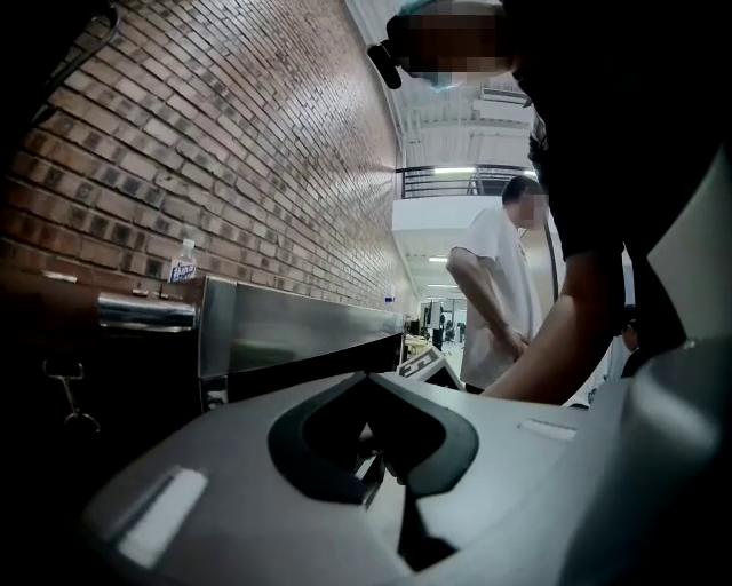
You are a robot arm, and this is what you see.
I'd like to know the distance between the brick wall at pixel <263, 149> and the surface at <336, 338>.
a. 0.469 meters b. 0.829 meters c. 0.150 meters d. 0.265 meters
b
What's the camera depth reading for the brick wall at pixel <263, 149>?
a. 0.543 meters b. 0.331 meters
a
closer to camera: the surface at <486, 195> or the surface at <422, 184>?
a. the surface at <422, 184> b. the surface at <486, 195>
b
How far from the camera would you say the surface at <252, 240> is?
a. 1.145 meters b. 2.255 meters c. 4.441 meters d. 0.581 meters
d
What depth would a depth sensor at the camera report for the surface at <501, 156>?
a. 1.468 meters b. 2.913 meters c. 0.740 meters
b
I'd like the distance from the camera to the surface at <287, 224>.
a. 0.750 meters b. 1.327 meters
a
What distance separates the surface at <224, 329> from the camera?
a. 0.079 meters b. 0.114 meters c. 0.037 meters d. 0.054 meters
b
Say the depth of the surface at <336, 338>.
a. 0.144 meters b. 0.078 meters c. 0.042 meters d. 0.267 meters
d
